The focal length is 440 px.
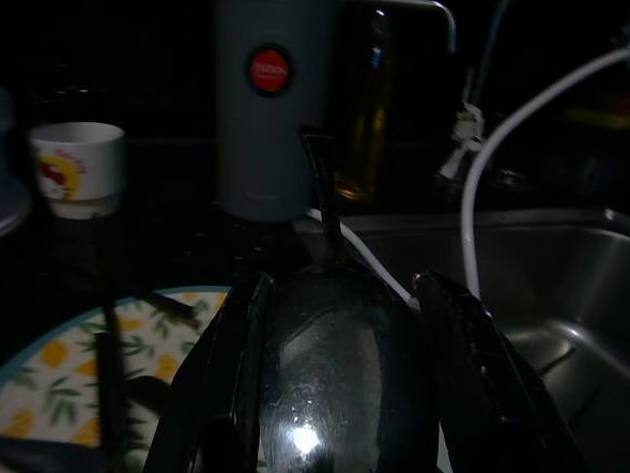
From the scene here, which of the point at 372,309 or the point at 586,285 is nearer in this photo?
the point at 372,309

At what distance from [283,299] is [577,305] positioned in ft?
2.20

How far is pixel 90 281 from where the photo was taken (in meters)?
0.35

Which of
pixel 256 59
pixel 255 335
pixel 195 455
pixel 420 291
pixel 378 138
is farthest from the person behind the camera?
pixel 378 138

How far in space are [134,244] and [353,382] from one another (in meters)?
0.37

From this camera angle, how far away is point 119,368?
24.4cm

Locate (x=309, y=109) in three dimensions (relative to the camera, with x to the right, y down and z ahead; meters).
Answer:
(-0.005, -0.125, 0.426)

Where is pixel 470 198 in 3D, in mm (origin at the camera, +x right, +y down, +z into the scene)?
(154, -38, 429)

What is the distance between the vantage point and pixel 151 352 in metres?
0.26

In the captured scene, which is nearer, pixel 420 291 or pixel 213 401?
pixel 213 401

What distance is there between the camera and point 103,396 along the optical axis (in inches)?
8.81

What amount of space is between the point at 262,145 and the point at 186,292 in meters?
0.18

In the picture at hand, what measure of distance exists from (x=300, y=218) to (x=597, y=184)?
48.5 cm

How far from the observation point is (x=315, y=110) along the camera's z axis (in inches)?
16.97

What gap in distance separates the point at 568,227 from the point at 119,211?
1.924 feet

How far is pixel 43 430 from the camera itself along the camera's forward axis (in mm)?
210

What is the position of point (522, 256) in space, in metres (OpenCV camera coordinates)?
(0.288, 0.027, 0.602)

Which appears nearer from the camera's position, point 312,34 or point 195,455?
point 195,455

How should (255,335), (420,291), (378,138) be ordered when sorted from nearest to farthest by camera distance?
(255,335) → (420,291) → (378,138)

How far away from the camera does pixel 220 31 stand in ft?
1.27

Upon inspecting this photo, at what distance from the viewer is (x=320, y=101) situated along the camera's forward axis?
1.420 feet

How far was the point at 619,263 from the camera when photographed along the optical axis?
0.61 m

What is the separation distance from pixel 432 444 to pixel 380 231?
459 mm
